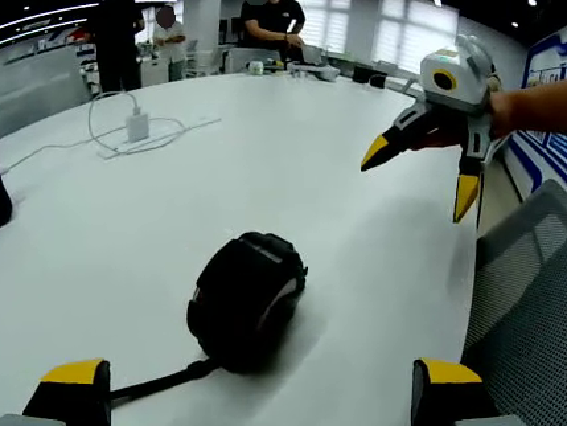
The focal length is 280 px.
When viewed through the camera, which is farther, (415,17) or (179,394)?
(415,17)

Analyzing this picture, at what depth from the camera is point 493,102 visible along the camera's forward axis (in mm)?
240

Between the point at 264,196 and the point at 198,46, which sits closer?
the point at 264,196

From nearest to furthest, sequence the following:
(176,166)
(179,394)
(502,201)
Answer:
(179,394) → (176,166) → (502,201)

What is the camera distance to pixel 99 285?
21.8cm

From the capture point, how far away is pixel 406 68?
4332 millimetres

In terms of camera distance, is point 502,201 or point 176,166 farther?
point 502,201

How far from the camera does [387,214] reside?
1.228ft

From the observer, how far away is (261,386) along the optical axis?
0.170 meters

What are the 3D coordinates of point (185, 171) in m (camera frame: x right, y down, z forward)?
(-0.149, -0.065, 0.409)

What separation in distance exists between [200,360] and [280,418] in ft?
0.240

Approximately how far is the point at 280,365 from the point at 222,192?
244mm

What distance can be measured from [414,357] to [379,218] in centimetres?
20.1

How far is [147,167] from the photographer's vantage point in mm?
411

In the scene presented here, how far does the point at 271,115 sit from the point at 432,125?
0.480 meters

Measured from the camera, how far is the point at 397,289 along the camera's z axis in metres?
0.262

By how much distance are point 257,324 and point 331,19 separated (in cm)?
614.2

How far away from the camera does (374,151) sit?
0.314 m

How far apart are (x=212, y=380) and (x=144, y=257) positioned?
0.480ft

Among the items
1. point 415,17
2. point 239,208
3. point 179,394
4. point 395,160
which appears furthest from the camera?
point 415,17

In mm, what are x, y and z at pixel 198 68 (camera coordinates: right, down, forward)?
(-1500, -2681, 4496)

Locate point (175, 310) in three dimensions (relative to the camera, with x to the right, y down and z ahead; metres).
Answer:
(-0.091, 0.081, 0.213)

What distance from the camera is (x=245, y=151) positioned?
488 mm
